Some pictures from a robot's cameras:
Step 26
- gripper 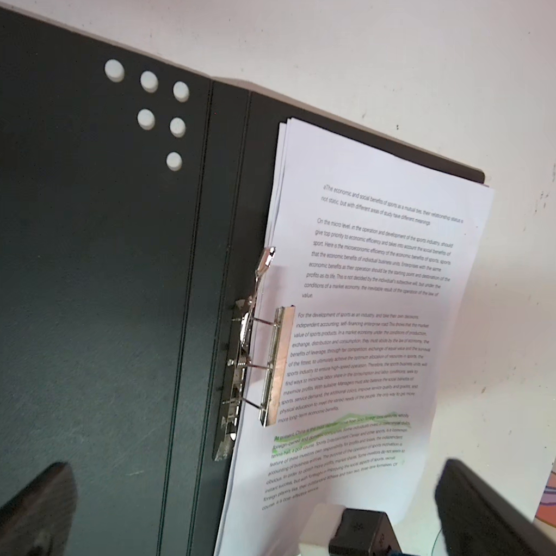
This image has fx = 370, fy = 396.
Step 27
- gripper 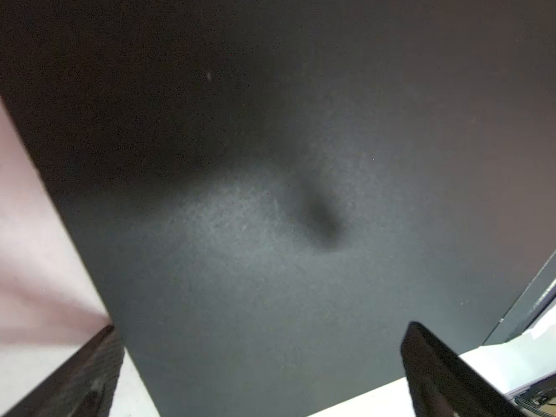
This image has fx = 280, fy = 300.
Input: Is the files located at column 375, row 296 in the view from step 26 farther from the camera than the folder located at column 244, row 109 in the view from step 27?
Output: Yes
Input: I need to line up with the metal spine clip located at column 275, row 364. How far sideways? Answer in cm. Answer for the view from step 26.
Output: Right 1.8 centimetres
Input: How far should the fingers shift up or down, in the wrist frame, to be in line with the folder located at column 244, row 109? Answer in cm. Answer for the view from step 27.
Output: Up 7.2 centimetres
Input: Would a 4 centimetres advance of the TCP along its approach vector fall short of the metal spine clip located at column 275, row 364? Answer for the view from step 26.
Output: Yes
